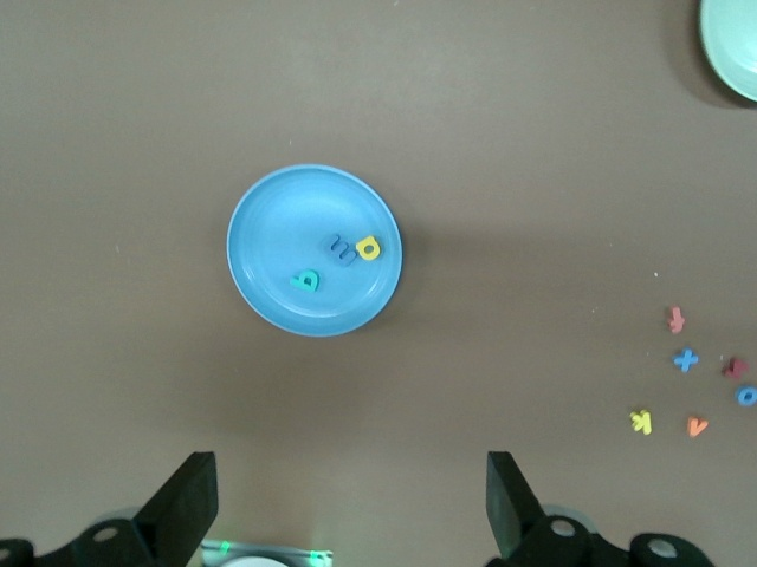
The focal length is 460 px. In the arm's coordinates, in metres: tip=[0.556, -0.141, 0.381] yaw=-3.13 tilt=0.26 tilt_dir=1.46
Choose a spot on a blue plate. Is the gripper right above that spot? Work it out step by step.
Blue plate: pixel (303, 278)
Where the gripper would land: (382, 231)
Error right in the image ≈ -0.095 m
Error up in the image ≈ -0.054 m
Image right, in the arm's axes = (cos(yaw), sin(yaw)) = (cos(-3.13), sin(-3.13)) = (-1.000, -0.012)
Image up, in the arm's axes = (-sin(yaw), cos(yaw)) = (0.012, -1.000)
Move = error right × image right + error up × image up = -0.095 × (-1.000, -0.012) + (-0.054) × (0.012, -1.000) = (0.094, 0.055) m
Goal = tip + move = (0.556, -0.141) + (0.094, 0.055) = (0.650, -0.086) m
Distance to move = √(0.094² + 0.055²) = 0.109 m
Lined up (within 0.02 m)? 0.109 ≥ 0.02, so no
